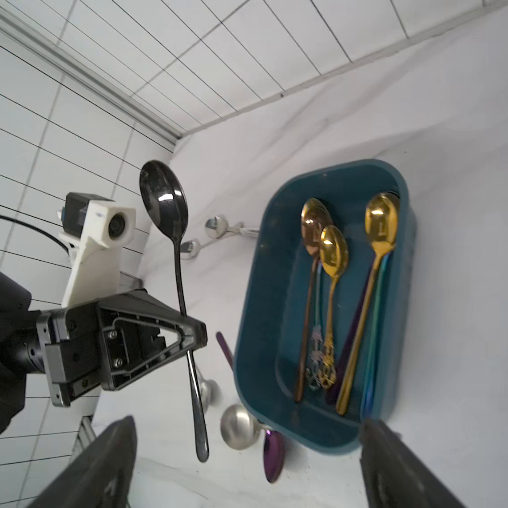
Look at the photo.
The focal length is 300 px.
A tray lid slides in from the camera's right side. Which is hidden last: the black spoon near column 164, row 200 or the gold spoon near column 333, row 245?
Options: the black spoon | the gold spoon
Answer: the black spoon
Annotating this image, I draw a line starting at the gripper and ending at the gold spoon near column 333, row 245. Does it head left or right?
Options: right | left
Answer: right
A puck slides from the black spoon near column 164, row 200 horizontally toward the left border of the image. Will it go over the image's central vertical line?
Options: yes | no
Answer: no
